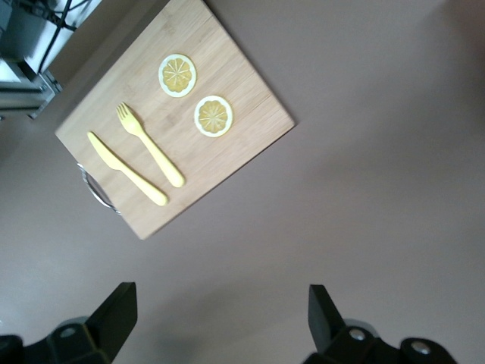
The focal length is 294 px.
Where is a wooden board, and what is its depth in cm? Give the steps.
Position in the image: (174, 113)
Opposite edges: (120, 56), (218, 184)
Size in pixels = √((218 - 120)² + (184 - 56)²) = 161 px
True size ≈ 24.5 cm
Depth = focal length × true size / size in pixels = 294 × 24.5 / 161 = 44.7 cm
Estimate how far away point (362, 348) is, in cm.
9.7
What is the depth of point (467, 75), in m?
0.36
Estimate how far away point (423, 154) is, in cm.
39.4
